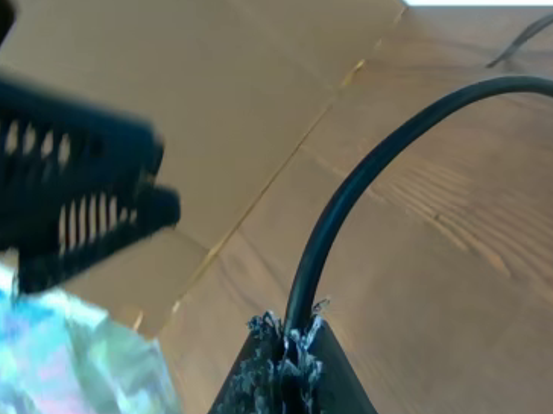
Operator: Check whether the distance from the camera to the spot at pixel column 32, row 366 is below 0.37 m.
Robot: Nope
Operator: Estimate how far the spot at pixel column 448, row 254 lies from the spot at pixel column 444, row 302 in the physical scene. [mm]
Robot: They're about 59 mm apart.
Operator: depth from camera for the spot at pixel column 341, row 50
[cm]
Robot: Its depth is about 90.4 cm.
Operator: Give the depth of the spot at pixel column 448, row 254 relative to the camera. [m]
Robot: Maybe 0.572 m.
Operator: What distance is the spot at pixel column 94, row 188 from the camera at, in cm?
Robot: Close to 14.8 cm.
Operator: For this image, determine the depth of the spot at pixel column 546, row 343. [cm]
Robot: Maybe 44.7 cm.
